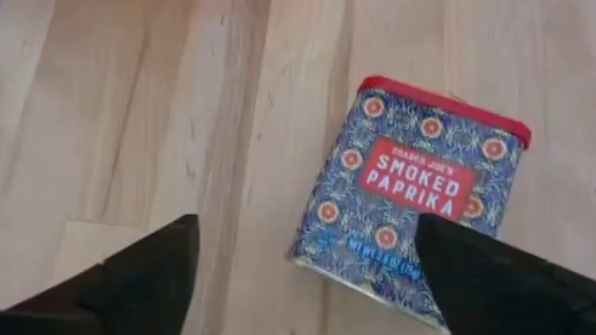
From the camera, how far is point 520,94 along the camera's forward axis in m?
0.20

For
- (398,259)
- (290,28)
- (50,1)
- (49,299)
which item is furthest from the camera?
(50,1)

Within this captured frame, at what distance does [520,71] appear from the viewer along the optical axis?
0.20 m

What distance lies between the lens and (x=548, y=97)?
0.19 meters

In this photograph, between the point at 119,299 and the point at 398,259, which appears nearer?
the point at 119,299

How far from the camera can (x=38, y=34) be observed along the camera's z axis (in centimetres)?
23.0

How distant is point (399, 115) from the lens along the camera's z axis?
15.3 cm

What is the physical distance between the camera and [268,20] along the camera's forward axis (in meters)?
0.22

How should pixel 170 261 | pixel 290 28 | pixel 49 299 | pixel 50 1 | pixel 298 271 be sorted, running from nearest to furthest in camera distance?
pixel 49 299, pixel 170 261, pixel 298 271, pixel 290 28, pixel 50 1

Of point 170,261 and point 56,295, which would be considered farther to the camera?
point 170,261

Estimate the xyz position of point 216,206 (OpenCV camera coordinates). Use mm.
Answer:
(-41, 20, 194)

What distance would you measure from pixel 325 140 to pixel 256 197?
4.5 cm

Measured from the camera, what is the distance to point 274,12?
0.716 ft

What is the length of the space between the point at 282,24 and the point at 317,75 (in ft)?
0.12

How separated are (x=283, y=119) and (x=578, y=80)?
0.464 feet

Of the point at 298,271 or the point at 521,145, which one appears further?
the point at 298,271

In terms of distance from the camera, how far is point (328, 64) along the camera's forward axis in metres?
0.21

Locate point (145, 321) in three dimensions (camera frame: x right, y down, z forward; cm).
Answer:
(-2.8, 2.8, 7.0)

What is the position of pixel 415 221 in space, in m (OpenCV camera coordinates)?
(0.041, 0.019, 0.140)

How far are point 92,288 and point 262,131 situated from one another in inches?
5.73

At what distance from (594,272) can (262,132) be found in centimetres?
15.8

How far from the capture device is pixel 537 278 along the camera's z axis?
7.0 centimetres

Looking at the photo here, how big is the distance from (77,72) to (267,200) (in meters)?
0.14
